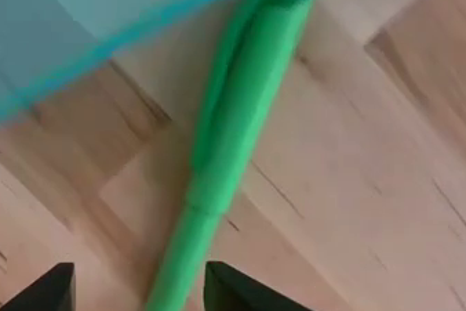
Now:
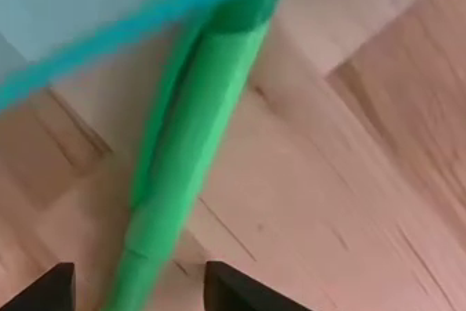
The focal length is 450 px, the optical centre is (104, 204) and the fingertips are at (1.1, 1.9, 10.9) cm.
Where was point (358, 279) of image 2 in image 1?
[399, 232]
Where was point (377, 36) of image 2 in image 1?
[408, 7]
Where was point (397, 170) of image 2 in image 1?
[431, 127]
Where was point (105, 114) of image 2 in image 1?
[166, 85]
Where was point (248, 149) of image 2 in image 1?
[295, 114]
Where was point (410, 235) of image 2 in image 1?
[444, 187]
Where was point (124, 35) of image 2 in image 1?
[174, 16]
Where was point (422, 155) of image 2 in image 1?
[453, 112]
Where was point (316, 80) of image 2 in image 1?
[355, 49]
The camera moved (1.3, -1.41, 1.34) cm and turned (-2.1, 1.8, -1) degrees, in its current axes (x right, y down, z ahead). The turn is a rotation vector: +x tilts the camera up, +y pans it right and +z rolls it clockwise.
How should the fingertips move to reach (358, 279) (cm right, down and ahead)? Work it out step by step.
Same point in image 1: (399, 232)
Lens distortion: small
Corrected for the turn = (399, 232) rotated by (2.1, -1.8, 1) degrees = (378, 220)
Disparity in y = 220 − 279 = -59 px
Pixels from centre = 220 − 204 = 16 px
Depth = (focal length × move down − pixels from centre × move ahead) / disparity = (450 × (-1.41) − 16 × 1.34) / (-59) = (-634.5 − 21.44) / (-59) = -655.94 / (-59) = 11.1 cm
Right of the camera = (x − centre x) × depth / focal length = (358 − 104) × 11.1 / 450 = 6.3 cm
Down from the camera = (y − centre y) × depth / focal length = (279 − 204) × 11.1 / 450 = 1.9 cm
Offset = (right, down, depth) − fingertips = (6.3, 1.9, 11.1) − (1.1, 1.9, 10.9) = (5.2, 0.0, 0.2) cm
Between the fingers? no
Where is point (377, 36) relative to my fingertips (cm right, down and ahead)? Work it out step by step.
Same point in image 1: (408, 7)
Lens distortion: small
Corrected for the turn = (408, 7) rotated by (2.1, -1.8, 1) degrees = (396, -3)
Disparity in y = -3 − 36 = -39 px
Pixels from centre = -3 − 204 = -207 px
Depth = (focal length × move down − pixels from centre × move ahead) / disparity = (450 × (-1.41) − (-207) × 1.34) / (-39) = (-634.5 − (-277.38)) / (-39) = -357.12 / (-39) = 9.2 cm
Right of the camera = (x − centre x) × depth / focal length = (377 − 104) × 9.2 / 450 = 5.6 cm
Down from the camera = (y − centre y) × depth / focal length = (36 − 204) × 9.2 / 450 = -3.4 cm
Offset = (right, down, depth) − fingertips = (5.6, -3.4, 9.2) − (1.1, 1.9, 10.9) = (4.5, -5.3, -1.7) cm
Between the fingers? no
